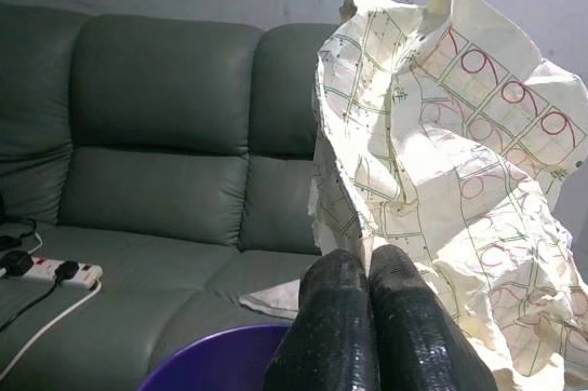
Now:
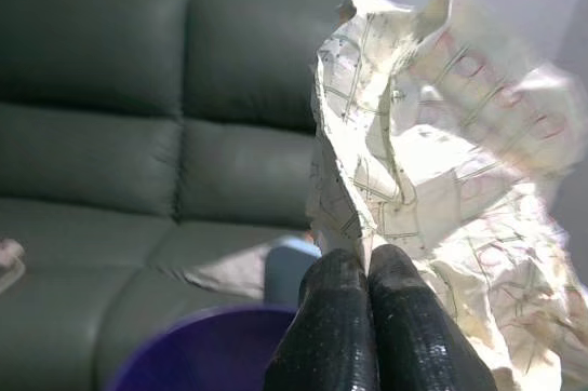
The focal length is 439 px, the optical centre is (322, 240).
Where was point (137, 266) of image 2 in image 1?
[197, 290]
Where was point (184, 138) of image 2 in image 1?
[249, 173]
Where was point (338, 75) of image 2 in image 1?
moved
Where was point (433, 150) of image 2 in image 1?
moved
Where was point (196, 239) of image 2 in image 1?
[253, 266]
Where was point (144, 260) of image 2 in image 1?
[204, 285]
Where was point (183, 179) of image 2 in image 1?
[246, 211]
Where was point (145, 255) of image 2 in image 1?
[205, 280]
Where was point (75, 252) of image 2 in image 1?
[145, 276]
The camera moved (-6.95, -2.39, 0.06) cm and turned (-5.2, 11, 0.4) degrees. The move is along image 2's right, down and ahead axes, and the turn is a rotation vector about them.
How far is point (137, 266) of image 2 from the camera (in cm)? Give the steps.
In image 1: (197, 290)
Lens distortion: small
Without the rotation = (197, 290) rotated by (5.2, -11, -0.4) degrees = (101, 253)
Parallax in x = 101 - 137 = -36 px
Pixels from centre = 101 - 322 = -221 px
Depth = (focal length * move right - pixels from centre * move ahead) / parallax = (439 * (-6.95) - (-221) * 0.06) / (-36) = (-3051.05 - (-13.26)) / (-36) = -3037.79 / (-36) = 84.4 cm
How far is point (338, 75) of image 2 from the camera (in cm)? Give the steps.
In image 1: it moved, so can't triangulate
Depth ~ 13.2 cm
